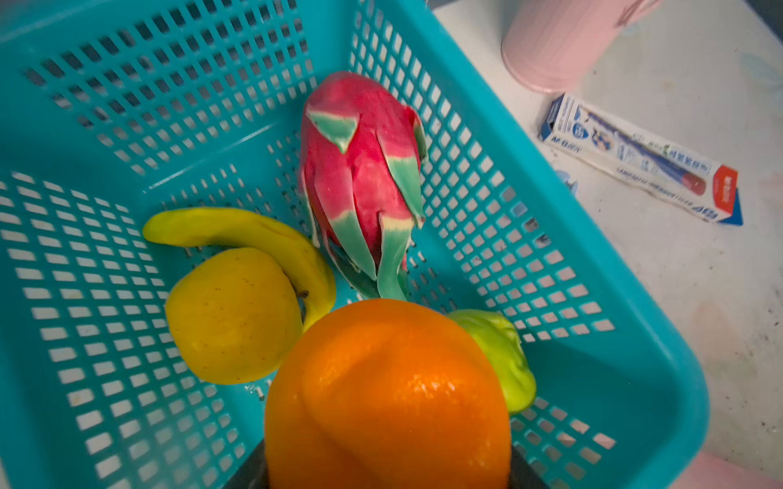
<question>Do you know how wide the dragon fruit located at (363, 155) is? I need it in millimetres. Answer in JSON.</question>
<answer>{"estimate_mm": 77}</answer>
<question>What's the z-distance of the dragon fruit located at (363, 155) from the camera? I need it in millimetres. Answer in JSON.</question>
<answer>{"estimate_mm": 152}</answer>
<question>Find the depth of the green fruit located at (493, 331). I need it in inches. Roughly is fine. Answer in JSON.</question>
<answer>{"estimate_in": 7}</answer>
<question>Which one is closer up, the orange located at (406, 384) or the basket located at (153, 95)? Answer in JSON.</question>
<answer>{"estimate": "orange"}</answer>
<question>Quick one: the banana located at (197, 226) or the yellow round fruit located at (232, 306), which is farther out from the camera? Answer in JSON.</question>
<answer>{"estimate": "banana"}</answer>
